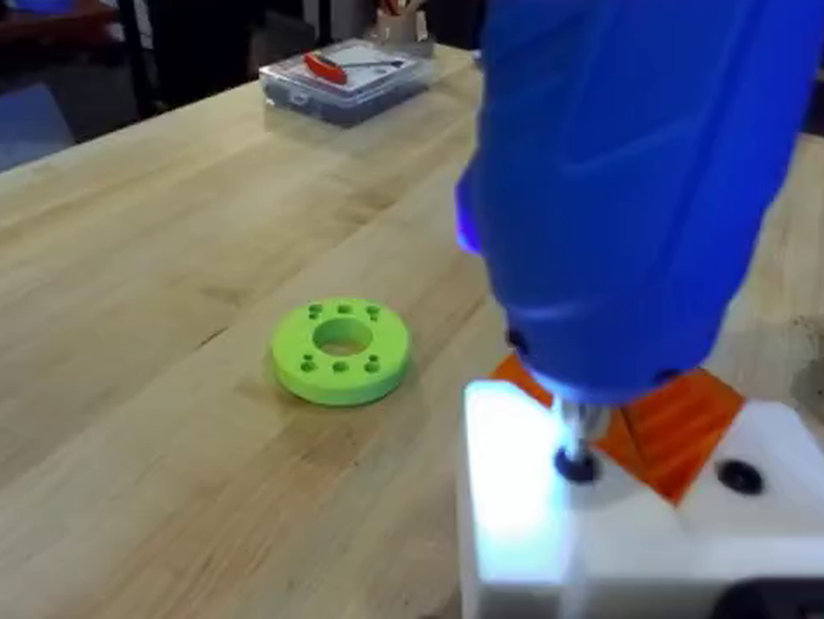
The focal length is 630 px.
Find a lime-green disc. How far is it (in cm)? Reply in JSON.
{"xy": [341, 338], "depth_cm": 42.8}
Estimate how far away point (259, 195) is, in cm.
58.7
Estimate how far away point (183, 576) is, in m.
0.29
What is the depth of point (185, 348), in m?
0.42
